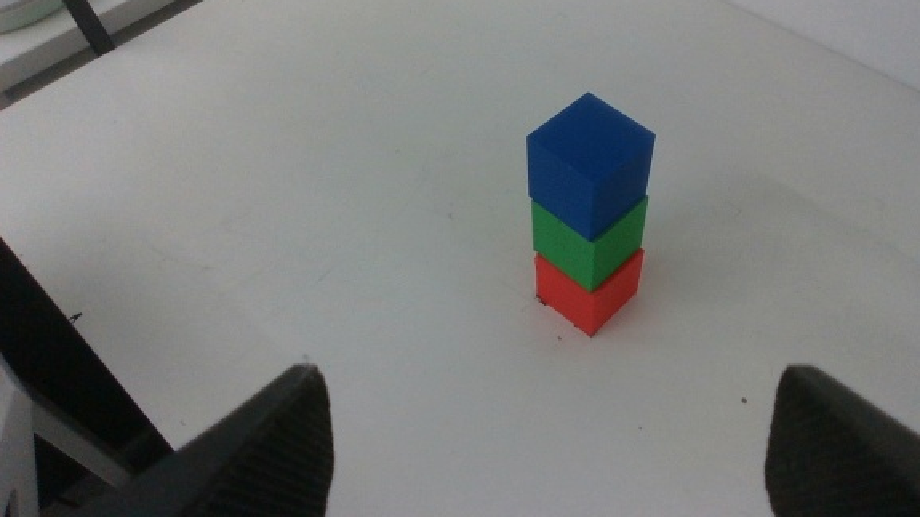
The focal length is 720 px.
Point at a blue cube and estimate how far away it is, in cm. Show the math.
Pixel: (591, 148)
Endpoints: (540, 127), (638, 201)
Span in pixels = √((638 − 540)² + (201 − 127)²) = 123 px
Actual span ≈ 7.1 cm
Distance from the camera = focal length × actual span / span in pixels = 720 × 7.1 / 123 = 41.6 cm
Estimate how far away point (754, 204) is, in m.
0.55
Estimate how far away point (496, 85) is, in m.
0.64
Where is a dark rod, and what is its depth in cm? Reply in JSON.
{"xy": [96, 29], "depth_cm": 67.4}
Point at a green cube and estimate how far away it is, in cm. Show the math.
Pixel: (583, 258)
Endpoints: (532, 246), (640, 243)
Span in pixels = √((640 − 532)² + (246 − 243)²) = 108 px
Actual span ≈ 6.6 cm
Distance from the camera = focal length × actual span / span in pixels = 720 × 6.6 / 108 = 44.0 cm
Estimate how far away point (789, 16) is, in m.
0.65
